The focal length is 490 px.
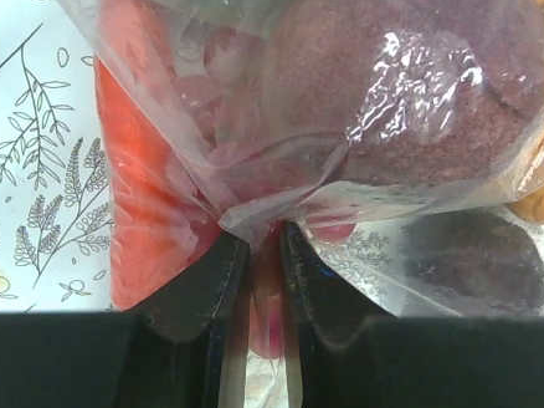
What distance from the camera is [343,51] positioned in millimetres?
97

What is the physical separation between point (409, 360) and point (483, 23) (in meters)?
0.088

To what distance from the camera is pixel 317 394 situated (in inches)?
2.13

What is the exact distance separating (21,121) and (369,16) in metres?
0.128

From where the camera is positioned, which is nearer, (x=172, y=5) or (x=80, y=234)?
(x=172, y=5)

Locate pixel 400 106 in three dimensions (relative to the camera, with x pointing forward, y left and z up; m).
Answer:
(0.097, -0.026, 0.020)

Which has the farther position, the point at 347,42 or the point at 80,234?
the point at 80,234

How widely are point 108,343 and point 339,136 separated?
75 mm

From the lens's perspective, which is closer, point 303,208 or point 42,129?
point 303,208

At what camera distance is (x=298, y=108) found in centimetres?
10.3

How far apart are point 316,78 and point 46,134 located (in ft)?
0.371

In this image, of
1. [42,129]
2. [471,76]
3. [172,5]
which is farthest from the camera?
[42,129]

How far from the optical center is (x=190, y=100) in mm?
121

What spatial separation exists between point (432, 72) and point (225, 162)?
0.169 feet

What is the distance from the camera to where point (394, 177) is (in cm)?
10.4

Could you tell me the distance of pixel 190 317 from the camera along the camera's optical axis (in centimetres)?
7.6

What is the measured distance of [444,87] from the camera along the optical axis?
0.316 ft

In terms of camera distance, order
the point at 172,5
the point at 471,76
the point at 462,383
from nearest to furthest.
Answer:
the point at 462,383 → the point at 471,76 → the point at 172,5

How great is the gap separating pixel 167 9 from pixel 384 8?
2.15 inches

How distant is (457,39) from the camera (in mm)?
96

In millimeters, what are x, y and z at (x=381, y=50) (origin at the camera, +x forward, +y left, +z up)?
(95, -22, 31)

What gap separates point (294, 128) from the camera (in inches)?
4.13

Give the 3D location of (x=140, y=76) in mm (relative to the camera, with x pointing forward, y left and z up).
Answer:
(120, 33, 32)
